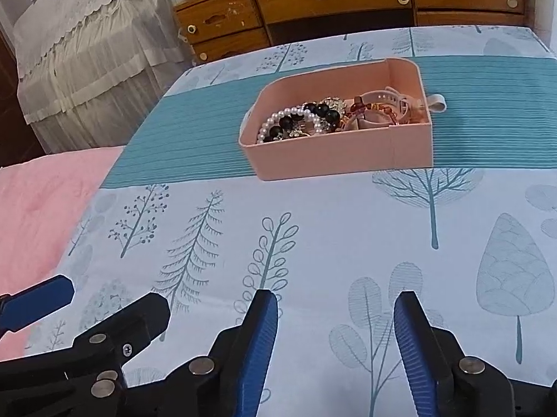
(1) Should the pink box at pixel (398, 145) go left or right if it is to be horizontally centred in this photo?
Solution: left
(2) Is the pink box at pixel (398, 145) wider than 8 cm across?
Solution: yes
